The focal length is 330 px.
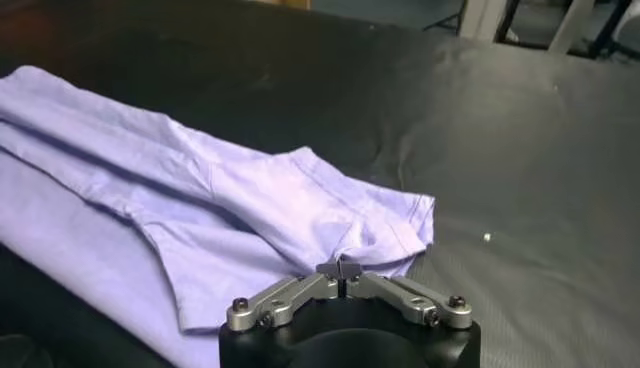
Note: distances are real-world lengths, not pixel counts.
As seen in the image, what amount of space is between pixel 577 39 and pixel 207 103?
2.593 meters

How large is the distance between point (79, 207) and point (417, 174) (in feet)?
1.058

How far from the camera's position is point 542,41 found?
218.6 centimetres

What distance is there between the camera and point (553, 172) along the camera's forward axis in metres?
0.331

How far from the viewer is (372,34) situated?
0.536 m

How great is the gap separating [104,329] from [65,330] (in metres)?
0.029

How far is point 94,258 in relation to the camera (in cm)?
27.9

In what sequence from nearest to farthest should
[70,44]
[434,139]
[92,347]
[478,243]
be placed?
[92,347], [478,243], [434,139], [70,44]

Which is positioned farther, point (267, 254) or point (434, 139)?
point (434, 139)

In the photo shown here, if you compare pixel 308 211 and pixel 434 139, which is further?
pixel 434 139

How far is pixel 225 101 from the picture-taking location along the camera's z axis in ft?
1.375

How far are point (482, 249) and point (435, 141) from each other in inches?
5.41

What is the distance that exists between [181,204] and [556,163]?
1.231 feet

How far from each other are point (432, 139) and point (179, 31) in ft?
1.523

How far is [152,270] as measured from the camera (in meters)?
0.267

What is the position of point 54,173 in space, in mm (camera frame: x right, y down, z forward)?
(-266, -16, 323)

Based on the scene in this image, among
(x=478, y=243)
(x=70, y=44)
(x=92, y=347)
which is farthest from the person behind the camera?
(x=70, y=44)

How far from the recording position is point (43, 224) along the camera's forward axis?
11.51 inches

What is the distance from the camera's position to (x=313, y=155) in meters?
0.331

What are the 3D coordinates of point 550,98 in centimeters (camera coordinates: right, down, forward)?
(29.0, -11.5, 41.4)

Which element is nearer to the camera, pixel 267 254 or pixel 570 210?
pixel 267 254

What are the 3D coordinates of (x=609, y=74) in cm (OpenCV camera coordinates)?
(39.4, -15.7, 44.7)

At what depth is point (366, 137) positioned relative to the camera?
370 mm
